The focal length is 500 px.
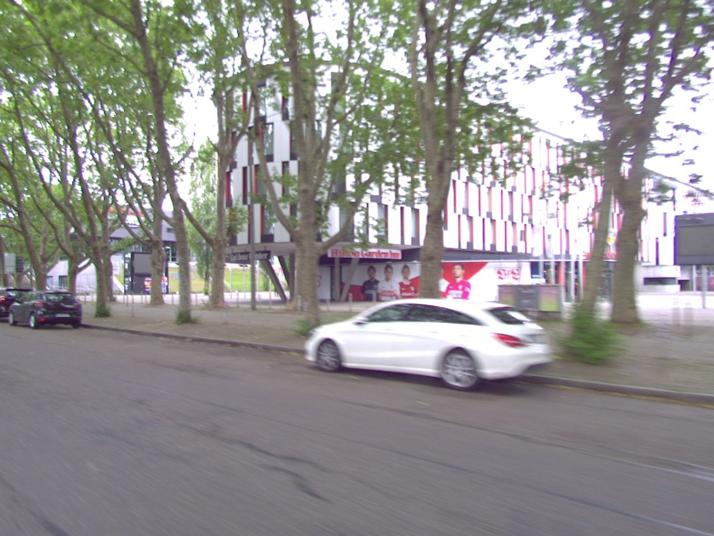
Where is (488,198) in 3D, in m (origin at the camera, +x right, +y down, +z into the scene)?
(12.85, -6.61, 49.42)

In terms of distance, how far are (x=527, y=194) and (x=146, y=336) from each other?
4534cm

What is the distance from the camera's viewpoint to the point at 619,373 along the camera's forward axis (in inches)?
349

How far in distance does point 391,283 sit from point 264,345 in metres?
30.6

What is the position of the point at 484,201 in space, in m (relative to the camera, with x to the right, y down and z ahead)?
(12.10, -6.13, 48.12)

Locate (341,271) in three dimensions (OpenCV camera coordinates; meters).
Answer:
(-1.49, 0.37, 46.61)

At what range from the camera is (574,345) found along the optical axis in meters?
9.89

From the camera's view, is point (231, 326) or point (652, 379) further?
point (231, 326)

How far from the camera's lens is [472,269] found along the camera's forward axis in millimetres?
41459

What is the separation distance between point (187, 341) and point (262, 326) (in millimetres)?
3946

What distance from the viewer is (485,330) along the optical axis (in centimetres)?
758

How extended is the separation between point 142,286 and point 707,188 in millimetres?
72363

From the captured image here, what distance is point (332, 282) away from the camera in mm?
47613

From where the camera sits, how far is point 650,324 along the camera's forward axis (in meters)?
15.6

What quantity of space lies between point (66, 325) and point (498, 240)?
132 feet

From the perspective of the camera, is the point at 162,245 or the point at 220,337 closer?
the point at 220,337

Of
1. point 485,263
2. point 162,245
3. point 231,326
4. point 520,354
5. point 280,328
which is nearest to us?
point 520,354

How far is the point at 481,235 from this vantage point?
156 ft

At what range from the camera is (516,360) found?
23.8 feet

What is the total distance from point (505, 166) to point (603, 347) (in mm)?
16015

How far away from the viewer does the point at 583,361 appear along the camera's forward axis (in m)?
9.86

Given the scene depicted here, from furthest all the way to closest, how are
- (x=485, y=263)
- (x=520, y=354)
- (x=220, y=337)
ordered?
(x=485, y=263), (x=220, y=337), (x=520, y=354)

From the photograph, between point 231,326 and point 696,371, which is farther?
point 231,326
